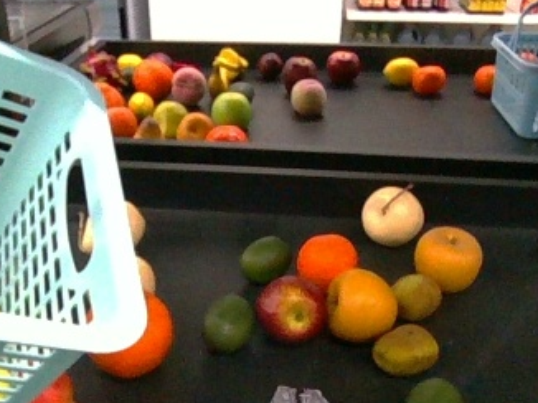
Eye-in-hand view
[request] Reading the picture as a north-up map, is the red apple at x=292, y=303 further south than the lemon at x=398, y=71?
[reply] yes
[request] Where, left or right, would the lemon be in a left-right mirrored copy of the picture?
[reply] left
[request] A vertical line sweeps across the photo from right to left. Which does it reach last, the red apple or the lemon?
[reply] the red apple
[request] Cropping away the upper part of the picture bit by bit, which of the lemon or the red apple is the last to remain?
[reply] the red apple
